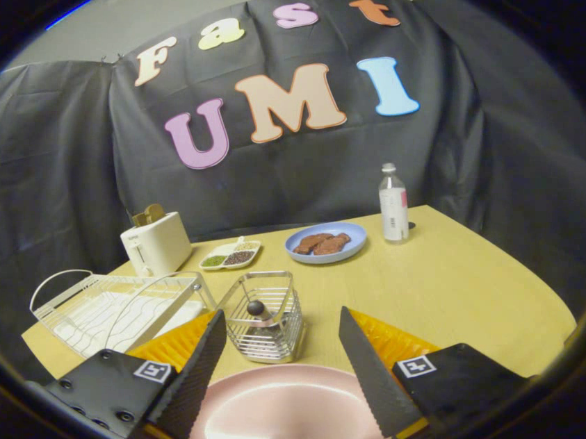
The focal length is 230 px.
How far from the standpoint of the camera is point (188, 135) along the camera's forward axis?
0.85 meters

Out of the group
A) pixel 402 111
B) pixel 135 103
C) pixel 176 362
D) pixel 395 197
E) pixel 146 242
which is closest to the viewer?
pixel 176 362

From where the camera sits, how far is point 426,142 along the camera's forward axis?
666 mm

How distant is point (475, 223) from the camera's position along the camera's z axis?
70.3cm

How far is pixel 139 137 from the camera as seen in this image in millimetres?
874

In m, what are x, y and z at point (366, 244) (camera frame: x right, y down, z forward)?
(0.170, 0.064, 0.505)

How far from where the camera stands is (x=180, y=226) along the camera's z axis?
68.6 centimetres

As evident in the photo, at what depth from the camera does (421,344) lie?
8.4cm

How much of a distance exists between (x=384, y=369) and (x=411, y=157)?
0.81m

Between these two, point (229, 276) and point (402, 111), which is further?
point (402, 111)

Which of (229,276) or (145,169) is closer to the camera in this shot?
(229,276)

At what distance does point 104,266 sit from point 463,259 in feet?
4.52

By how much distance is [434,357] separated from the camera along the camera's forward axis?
0.207 feet

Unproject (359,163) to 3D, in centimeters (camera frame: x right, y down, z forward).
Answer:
(23.8, -23.1, 77.3)

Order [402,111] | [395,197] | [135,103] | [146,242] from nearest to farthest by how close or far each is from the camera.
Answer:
1. [395,197]
2. [146,242]
3. [402,111]
4. [135,103]

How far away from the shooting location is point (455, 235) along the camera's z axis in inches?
16.72

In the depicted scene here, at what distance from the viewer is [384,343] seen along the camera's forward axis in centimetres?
9.2

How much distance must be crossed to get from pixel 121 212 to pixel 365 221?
1.17 meters

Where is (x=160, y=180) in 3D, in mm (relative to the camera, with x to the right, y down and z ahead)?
(-622, -214, 931)

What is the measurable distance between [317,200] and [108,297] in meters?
0.79

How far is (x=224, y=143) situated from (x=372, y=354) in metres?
0.93

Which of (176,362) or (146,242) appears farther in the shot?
(146,242)

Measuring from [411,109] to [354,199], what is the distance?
464 millimetres
